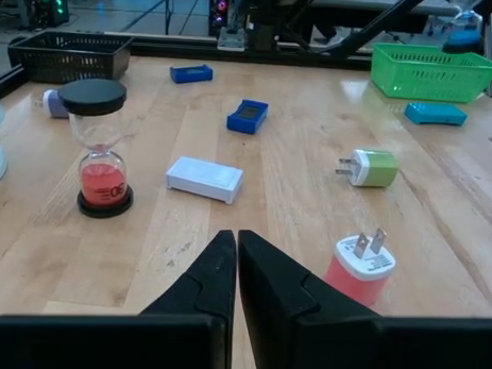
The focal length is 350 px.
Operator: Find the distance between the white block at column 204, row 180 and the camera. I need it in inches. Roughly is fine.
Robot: 12in
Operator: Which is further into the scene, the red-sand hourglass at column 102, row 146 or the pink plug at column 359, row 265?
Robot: the red-sand hourglass
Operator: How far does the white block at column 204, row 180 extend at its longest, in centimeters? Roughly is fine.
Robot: 6cm
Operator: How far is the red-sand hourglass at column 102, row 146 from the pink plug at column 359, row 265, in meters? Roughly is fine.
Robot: 0.19m
